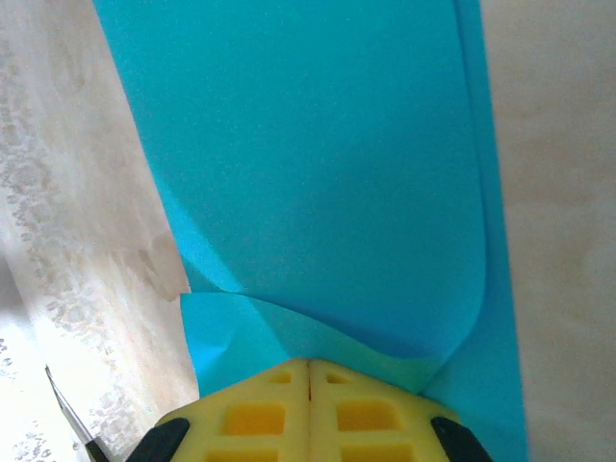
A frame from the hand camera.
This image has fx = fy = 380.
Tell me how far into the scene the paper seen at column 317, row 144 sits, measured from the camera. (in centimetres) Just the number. 7.1
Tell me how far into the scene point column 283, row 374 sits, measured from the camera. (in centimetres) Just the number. 8.1
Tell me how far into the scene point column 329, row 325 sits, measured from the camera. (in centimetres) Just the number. 8.4
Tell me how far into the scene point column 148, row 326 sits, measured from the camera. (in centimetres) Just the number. 17.3
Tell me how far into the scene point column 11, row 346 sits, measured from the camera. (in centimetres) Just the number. 57.4
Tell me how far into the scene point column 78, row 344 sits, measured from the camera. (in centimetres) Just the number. 32.1
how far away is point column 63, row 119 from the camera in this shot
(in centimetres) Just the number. 16.7
